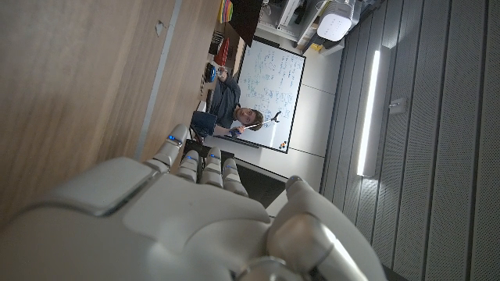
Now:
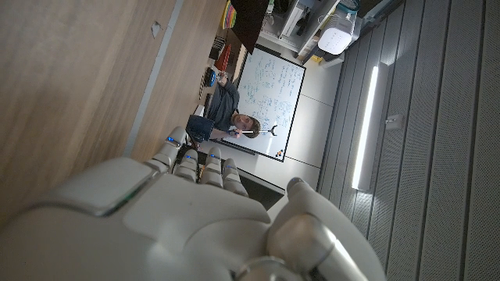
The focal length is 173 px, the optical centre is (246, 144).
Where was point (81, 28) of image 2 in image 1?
[97, 32]
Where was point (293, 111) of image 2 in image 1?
[294, 101]
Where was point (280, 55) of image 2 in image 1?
[278, 46]
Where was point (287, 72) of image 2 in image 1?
[286, 62]
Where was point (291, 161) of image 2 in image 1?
[294, 152]
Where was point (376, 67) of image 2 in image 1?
[377, 51]
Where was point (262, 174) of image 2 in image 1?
[267, 166]
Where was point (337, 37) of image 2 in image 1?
[337, 22]
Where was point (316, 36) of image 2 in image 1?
[315, 23]
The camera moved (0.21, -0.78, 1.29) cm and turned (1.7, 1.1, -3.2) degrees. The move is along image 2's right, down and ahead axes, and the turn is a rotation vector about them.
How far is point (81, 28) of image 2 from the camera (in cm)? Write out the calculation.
Match in image 1: (97, 32)
Lens distortion: small, but non-square pixels can throw off triangulation
Depth: about 11.6 cm
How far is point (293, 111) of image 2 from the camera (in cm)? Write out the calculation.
Match in image 1: (294, 101)
Lens distortion: small
Corrected for the turn = (294, 101) rotated by (-1.7, -1.1, 3.2) degrees = (292, 109)
Disparity in y = 109 - 111 = -2 px, too small to triangulate
Depth: about 219.8 cm
